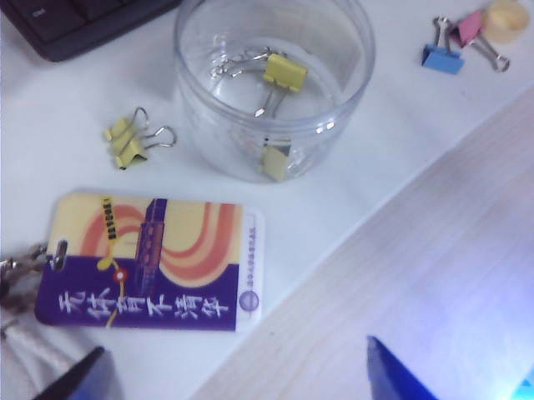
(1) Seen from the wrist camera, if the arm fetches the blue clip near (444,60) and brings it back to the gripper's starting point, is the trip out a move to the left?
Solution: No
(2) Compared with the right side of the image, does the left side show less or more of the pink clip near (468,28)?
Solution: Less
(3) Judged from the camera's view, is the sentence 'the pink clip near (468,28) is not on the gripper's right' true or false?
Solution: False
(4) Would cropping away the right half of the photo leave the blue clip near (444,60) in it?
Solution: No
